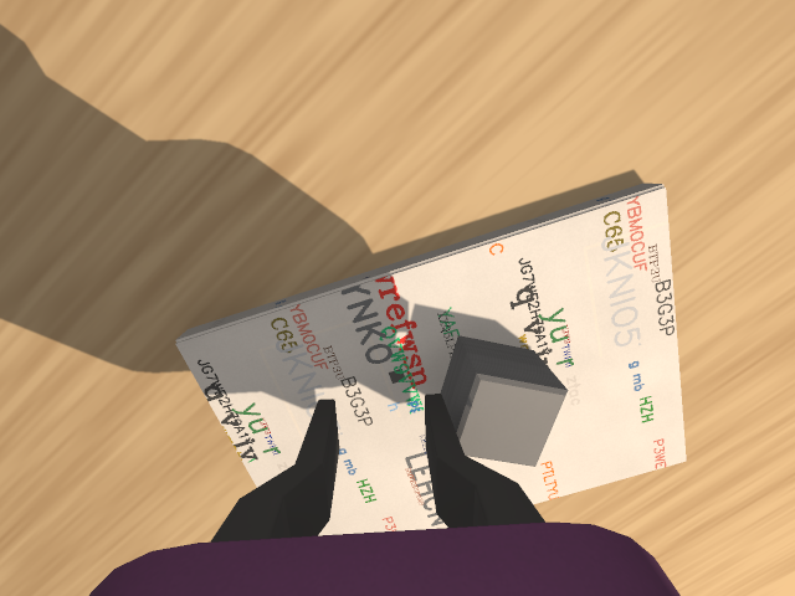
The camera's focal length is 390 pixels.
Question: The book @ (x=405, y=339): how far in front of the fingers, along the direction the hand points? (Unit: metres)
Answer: Approximately 0.017 m.

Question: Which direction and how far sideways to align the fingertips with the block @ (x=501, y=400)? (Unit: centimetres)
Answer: From here, 3.7 cm to the right.

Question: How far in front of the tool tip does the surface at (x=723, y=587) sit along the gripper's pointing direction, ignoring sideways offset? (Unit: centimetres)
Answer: Close to 2.8 cm.

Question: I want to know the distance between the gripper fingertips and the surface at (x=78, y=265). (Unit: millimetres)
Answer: approx 122 mm

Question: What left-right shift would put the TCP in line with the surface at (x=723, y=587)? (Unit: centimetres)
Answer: Should be 18.8 cm to the right.

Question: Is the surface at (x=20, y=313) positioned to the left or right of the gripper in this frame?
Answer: Left for the surface at (x=20, y=313).

